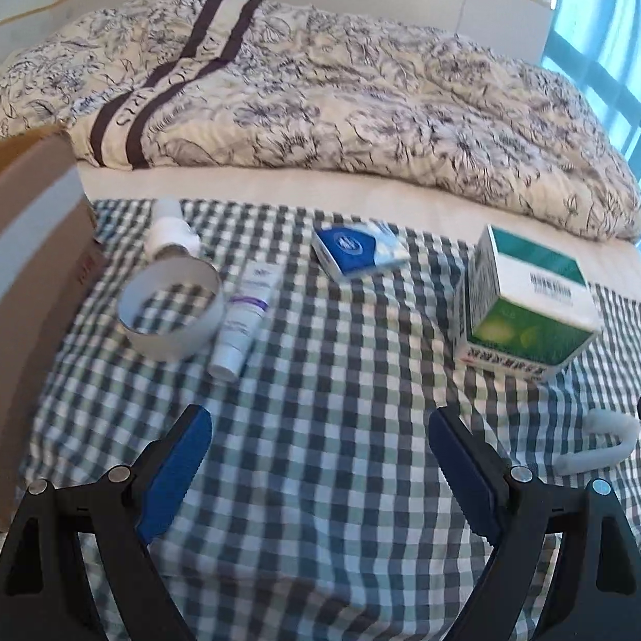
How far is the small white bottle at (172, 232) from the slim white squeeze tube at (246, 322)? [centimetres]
10.3 centimetres.

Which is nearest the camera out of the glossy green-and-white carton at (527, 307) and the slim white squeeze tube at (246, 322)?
The glossy green-and-white carton.

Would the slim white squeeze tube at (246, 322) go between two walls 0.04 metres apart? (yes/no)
Yes.

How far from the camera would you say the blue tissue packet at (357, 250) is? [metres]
0.256 metres.

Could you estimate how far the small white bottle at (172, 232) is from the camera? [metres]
0.232 metres.

